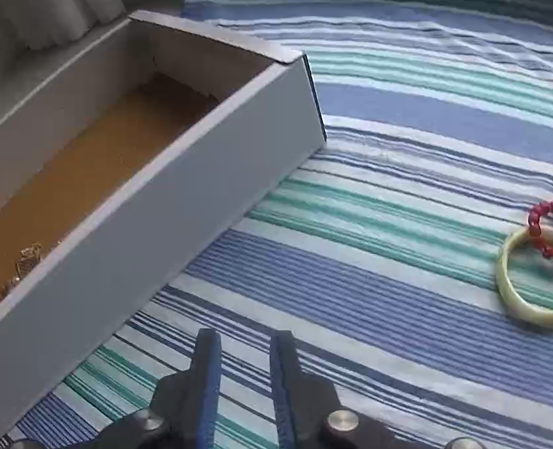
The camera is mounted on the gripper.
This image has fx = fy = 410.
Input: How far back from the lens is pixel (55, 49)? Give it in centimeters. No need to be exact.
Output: ~81 cm
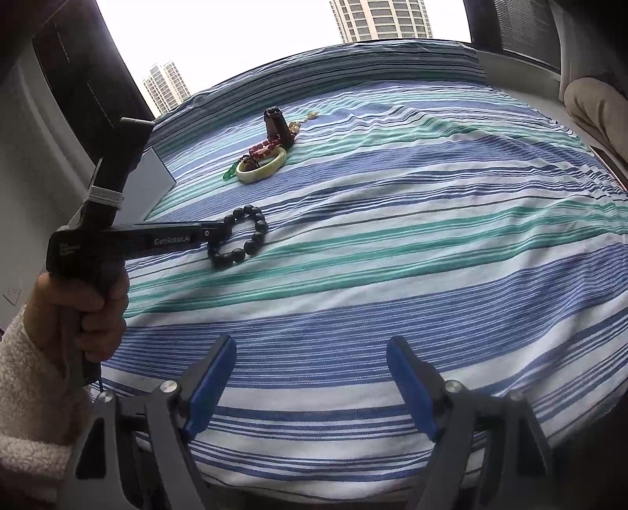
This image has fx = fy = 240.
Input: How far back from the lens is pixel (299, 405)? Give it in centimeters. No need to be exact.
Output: ~13 cm
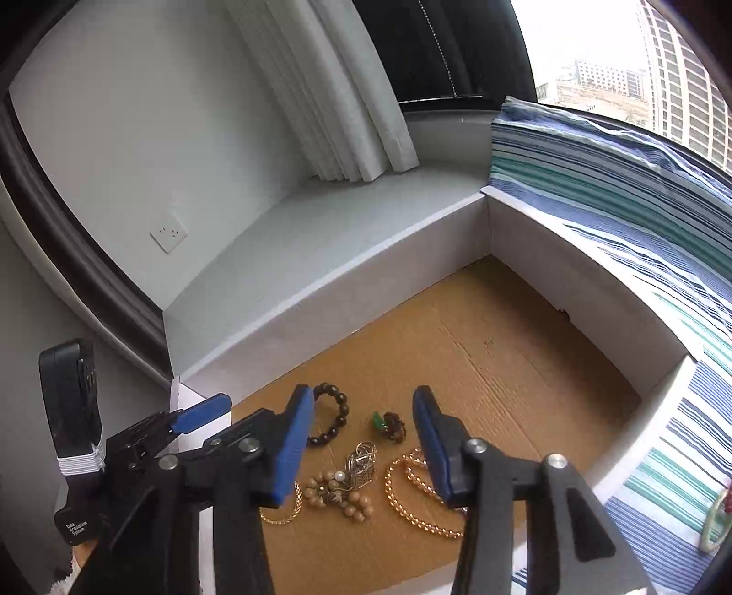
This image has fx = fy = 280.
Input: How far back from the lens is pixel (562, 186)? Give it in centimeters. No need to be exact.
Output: ~38 cm
